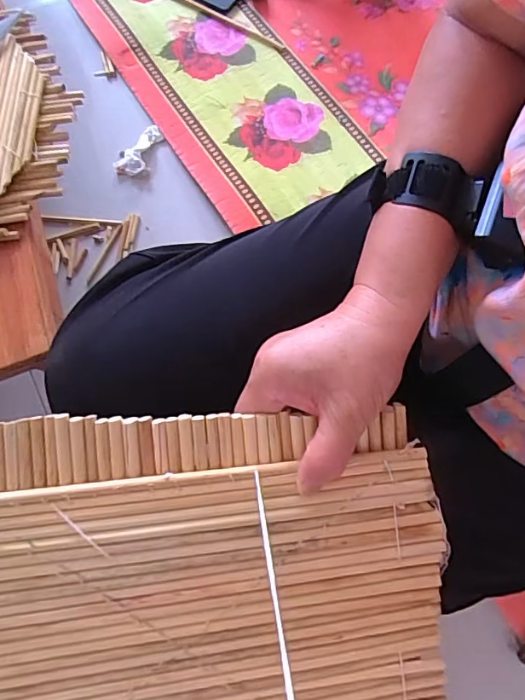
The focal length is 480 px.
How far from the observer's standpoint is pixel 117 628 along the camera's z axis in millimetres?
291

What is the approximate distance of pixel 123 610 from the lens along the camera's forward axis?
0.290 m

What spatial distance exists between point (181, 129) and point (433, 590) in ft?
2.421

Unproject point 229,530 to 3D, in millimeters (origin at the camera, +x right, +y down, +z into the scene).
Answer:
(-16, 94, 285)

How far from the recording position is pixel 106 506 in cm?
28.1

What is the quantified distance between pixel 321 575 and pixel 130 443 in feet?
0.420

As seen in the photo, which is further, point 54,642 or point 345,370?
point 54,642

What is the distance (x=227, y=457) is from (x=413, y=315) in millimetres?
129

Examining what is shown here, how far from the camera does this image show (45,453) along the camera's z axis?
0.283 meters

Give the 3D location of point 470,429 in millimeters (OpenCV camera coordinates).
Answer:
(147, 53, 345)

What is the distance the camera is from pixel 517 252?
26.1cm

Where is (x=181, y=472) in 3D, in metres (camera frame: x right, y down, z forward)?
(-0.042, 0.063, 0.283)

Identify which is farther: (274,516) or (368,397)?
(274,516)

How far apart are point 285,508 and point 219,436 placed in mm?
54

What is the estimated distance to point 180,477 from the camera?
0.282 metres

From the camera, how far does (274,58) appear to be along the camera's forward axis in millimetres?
803

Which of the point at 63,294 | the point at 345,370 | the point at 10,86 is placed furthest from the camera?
the point at 63,294

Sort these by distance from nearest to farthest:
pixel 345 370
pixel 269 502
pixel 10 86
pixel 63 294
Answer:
pixel 345 370
pixel 269 502
pixel 10 86
pixel 63 294

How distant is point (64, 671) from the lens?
0.293 meters

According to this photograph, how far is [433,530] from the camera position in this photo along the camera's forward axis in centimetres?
29.0

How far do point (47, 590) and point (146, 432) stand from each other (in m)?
0.092

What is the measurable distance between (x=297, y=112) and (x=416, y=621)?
2.425 ft

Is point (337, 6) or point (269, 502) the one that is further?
point (337, 6)
